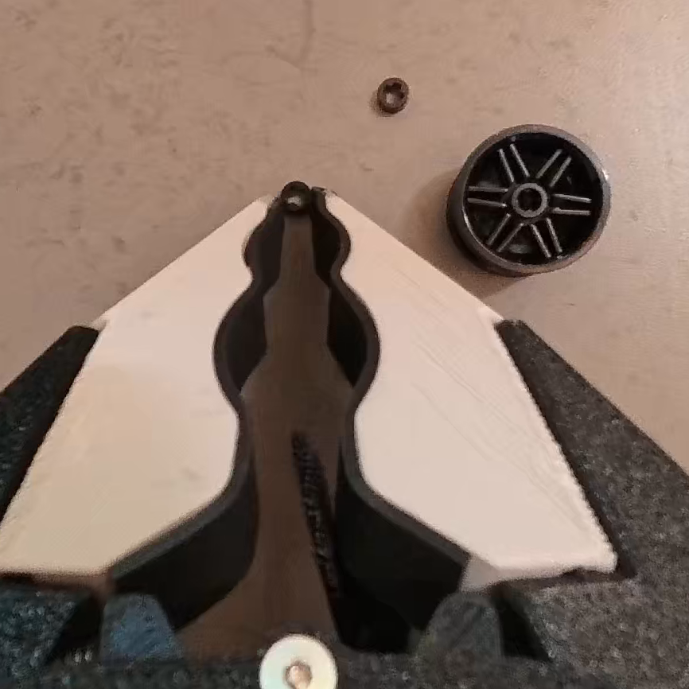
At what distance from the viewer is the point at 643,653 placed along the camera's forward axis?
6.2 centimetres

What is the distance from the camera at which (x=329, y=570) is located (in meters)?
0.156

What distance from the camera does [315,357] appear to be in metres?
0.155

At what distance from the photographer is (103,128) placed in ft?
0.502

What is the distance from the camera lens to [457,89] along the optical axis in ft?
0.484

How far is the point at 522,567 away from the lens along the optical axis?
68 millimetres
